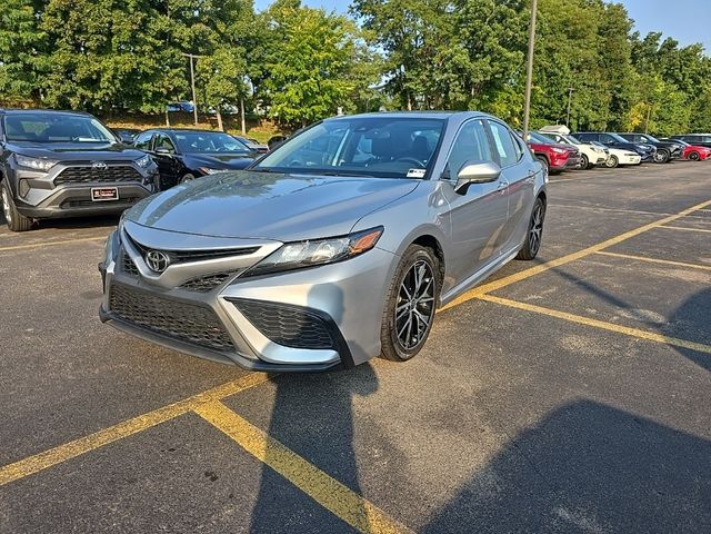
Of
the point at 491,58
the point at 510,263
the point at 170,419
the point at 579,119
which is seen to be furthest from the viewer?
the point at 579,119

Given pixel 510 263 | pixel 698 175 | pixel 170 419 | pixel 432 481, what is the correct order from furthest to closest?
pixel 698 175 > pixel 510 263 > pixel 170 419 > pixel 432 481

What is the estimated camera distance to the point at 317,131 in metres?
4.59

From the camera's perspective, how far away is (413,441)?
2605 mm

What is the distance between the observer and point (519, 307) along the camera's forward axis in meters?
4.57

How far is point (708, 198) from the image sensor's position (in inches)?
533

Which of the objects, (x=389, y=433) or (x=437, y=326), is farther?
(x=437, y=326)

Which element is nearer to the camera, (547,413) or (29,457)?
(29,457)

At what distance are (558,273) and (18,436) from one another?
4.90m

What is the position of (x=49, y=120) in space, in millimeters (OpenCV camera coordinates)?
(-4441, -2120, 8000)

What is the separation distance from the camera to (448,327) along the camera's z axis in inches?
161

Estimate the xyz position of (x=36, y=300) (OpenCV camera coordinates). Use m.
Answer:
(-2.60, 0.28, 4.48)

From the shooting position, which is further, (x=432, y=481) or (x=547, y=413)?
(x=547, y=413)

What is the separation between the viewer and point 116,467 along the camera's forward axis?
2.35 m

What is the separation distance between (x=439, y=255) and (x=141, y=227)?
1825 millimetres

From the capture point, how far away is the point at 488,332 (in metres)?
4.01

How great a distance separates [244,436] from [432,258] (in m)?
1.60

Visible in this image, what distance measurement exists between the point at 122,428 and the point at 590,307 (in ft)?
12.1

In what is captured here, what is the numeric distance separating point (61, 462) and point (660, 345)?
369 centimetres

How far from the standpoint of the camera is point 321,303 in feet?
8.75

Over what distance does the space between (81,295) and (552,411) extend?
3.80m

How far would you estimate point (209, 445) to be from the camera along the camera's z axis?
2.53 meters

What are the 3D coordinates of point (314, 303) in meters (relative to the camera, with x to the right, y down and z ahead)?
(-0.20, 0.17, 2.65)
